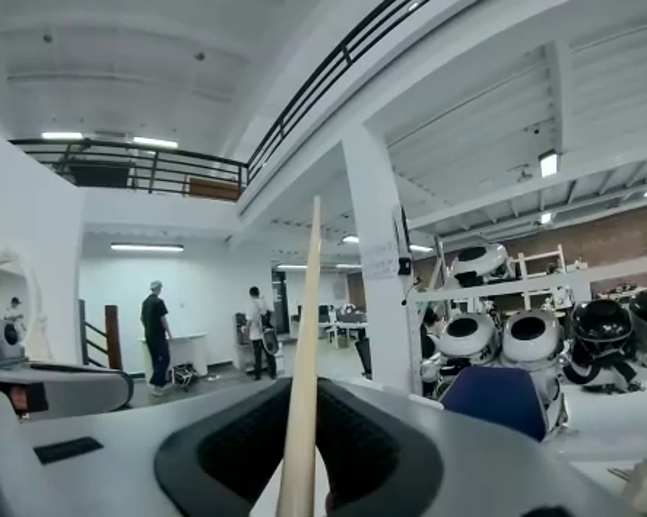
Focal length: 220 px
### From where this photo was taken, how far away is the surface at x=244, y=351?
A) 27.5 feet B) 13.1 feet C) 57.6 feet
B)

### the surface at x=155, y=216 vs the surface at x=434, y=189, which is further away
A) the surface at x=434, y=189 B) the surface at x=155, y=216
A)

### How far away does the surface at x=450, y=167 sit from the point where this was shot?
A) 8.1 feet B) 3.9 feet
A)

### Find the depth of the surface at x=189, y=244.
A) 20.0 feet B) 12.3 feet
B)

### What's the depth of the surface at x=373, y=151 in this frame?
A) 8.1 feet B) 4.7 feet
B)

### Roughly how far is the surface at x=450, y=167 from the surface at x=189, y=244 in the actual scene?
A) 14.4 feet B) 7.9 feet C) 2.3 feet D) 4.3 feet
A)

